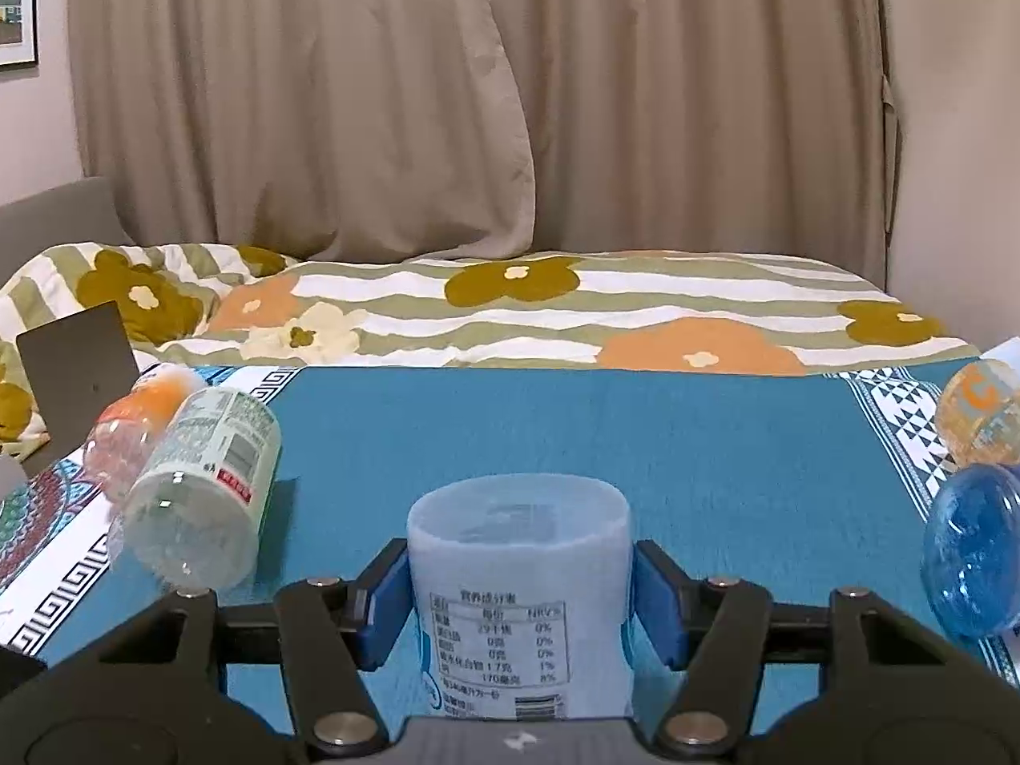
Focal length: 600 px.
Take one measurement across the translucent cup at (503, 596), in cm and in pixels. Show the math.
Actual size ≈ 4.5 cm
Edge pixels: (414, 598), (629, 594)
Size in the image = √((629 - 414)² + (598 - 594)²) = 215 px
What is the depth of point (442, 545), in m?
0.12
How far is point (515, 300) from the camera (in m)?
1.02
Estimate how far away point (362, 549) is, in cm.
25.2
